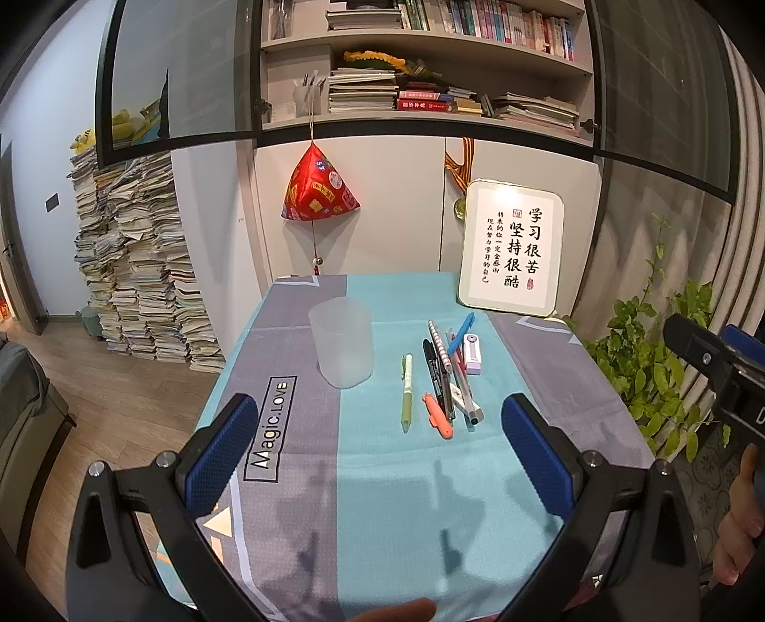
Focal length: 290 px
| the frosted cup vs the green pen at (405, 359) closest | the frosted cup |
| depth reading for the orange marker | 31.1 cm |
| the white eraser at (471, 346) distance to camera | 41.2 cm |
| the blue pen at (471, 316) observed depth | 48.2 cm |
